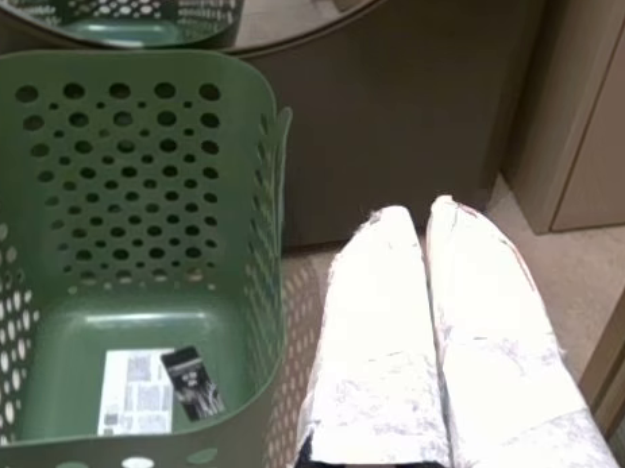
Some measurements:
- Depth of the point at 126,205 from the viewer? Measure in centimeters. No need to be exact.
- approximately 86 centimeters
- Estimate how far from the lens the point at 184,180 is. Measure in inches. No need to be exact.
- approximately 33 inches
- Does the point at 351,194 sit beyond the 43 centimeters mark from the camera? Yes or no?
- yes
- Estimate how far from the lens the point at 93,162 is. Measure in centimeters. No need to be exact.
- approximately 82 centimeters
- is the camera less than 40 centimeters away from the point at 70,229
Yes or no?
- no
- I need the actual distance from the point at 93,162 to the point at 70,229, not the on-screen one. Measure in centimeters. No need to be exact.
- approximately 8 centimeters
